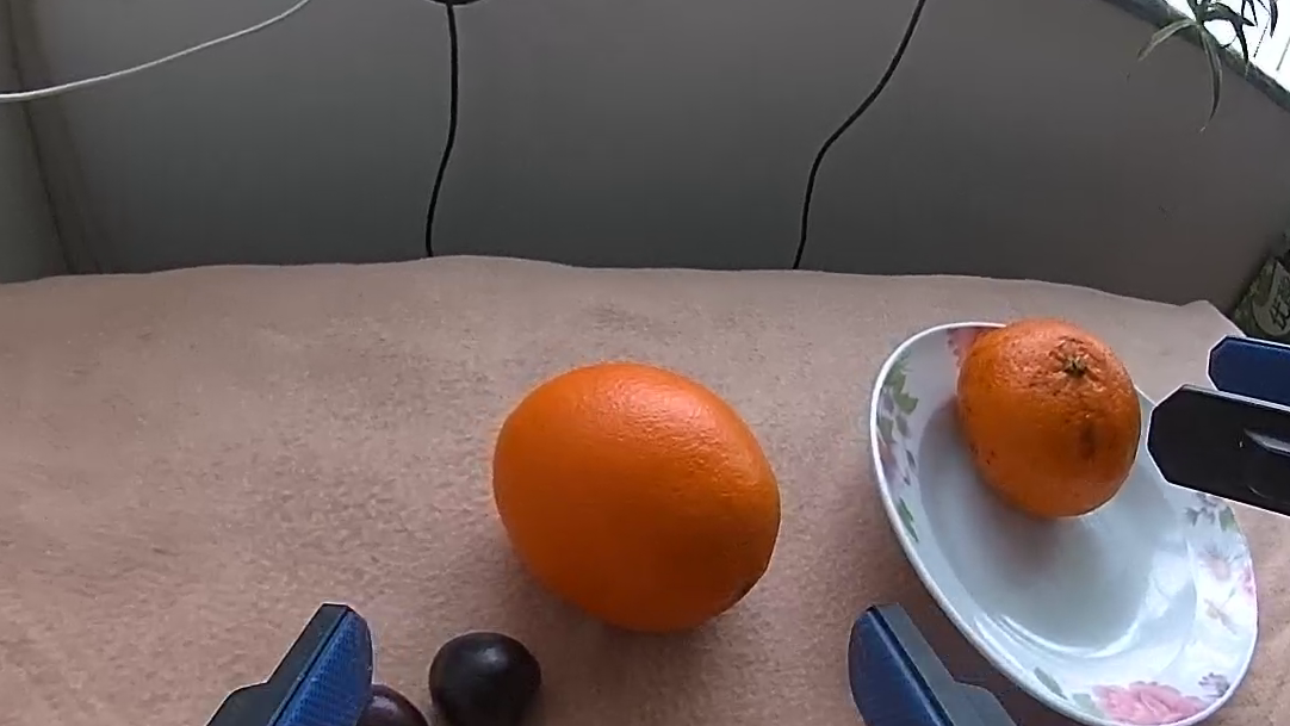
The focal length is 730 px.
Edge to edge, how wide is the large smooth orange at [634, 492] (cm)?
6.6 centimeters.
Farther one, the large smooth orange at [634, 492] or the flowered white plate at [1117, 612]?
The flowered white plate.
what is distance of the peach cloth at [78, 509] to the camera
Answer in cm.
18.7 centimeters.
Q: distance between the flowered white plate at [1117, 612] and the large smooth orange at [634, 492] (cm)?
19.3 centimeters.
